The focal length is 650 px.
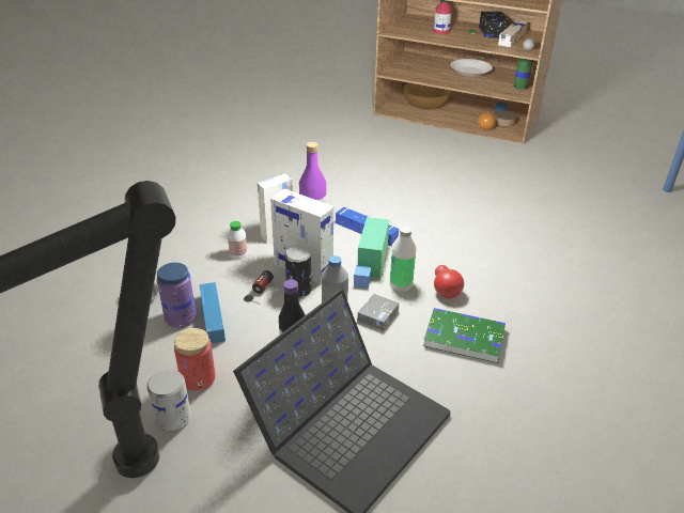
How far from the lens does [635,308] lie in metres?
1.671

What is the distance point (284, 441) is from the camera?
1.301m

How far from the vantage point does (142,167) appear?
2.241 m

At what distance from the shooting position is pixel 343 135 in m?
2.463

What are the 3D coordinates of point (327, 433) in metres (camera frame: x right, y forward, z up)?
(-0.029, 1.324, -0.360)

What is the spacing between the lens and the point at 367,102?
2.720m

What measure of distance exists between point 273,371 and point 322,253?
46.6 centimetres

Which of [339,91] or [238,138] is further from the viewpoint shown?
[339,91]

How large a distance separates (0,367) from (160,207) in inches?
31.41

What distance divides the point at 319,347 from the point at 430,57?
1717 mm

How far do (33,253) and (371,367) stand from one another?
2.578 ft

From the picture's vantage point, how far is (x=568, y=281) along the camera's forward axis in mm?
1757

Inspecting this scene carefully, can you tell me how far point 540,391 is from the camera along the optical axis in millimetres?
1438

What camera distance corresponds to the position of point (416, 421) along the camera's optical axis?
4.435ft

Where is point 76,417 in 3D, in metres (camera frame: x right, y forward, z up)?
(-0.557, 1.364, -0.337)

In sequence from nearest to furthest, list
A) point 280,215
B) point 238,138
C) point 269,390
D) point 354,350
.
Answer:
point 269,390
point 354,350
point 280,215
point 238,138

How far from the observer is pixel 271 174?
7.252ft

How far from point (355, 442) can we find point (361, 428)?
4.0cm

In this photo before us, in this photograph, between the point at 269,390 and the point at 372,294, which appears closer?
the point at 269,390

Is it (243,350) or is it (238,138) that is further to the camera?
(238,138)

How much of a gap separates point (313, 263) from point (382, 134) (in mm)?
936

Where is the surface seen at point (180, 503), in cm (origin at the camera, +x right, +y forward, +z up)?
(-30.0, 120.5, -45.8)

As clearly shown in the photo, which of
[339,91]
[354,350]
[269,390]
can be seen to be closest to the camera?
[269,390]
